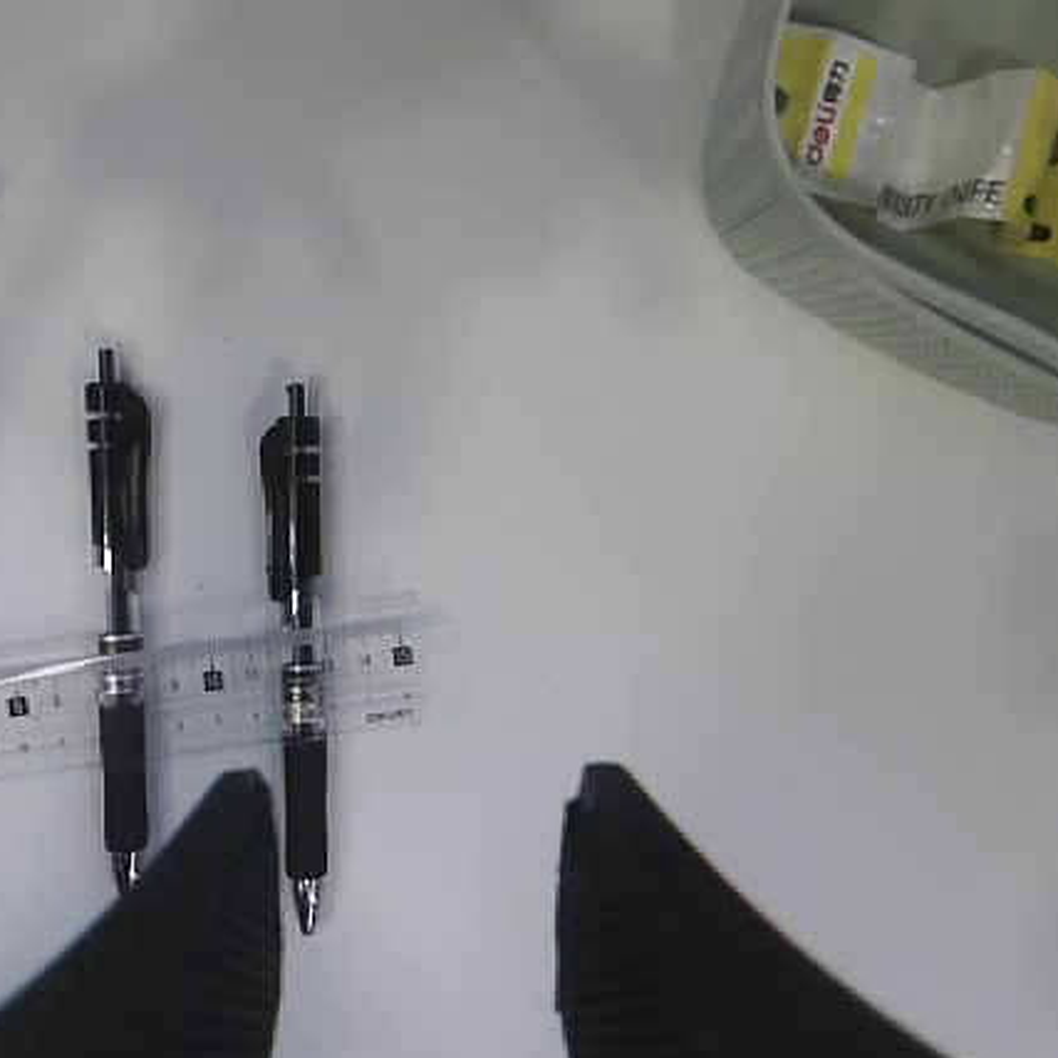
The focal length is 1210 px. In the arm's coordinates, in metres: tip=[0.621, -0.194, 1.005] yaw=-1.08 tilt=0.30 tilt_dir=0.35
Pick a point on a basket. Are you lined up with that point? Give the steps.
Basket: at (865, 276)
Spot straight below the gripper: (367, 538)
Error right in the picture ≈ 0.102 m
Error up in the picture ≈ 0.063 m
Picture right, in the arm's axes = (cos(yaw), sin(yaw)) = (cos(-1.08), sin(-1.08)) = (0.471, -0.882)
Picture up, in the arm's axes = (-sin(yaw), cos(yaw)) = (0.882, 0.471)
Move = error right × picture right + error up × picture up = 0.102 × (0.471, -0.882) + 0.063 × (0.882, 0.471) = (0.104, -0.060) m
Goal = tip + move = (0.621, -0.194) + (0.104, -0.060) = (0.725, -0.254) m
Length of the move = √(0.104² + (-0.060)²) = 0.120 m
Lined up (within 0.02 m)? 0.120 ≥ 0.02, so no
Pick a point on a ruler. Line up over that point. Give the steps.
Ruler: at (112, 699)
Spot straight below the gripper: (367, 538)
Error right in the picture ≈ -0.068 m
Error up in the picture ≈ -0.040 m
Picture right, in the arm's axes = (cos(yaw), sin(yaw)) = (cos(-1.08), sin(-1.08)) = (0.471, -0.882)
Picture up, in the arm's axes = (-sin(yaw), cos(yaw)) = (0.882, 0.471)
Move = error right × picture right + error up × picture up = -0.068 × (0.471, -0.882) + (-0.040) × (0.882, 0.471) = (-0.067, 0.041) m
Goal = tip + move = (0.621, -0.194) + (-0.067, 0.041) = (0.554, -0.153) m
Length of the move = √((-0.067)² + 0.041²) = 0.079 m
Lined up to begin with (within 0.02 m)? 0.079 ≥ 0.02, so no
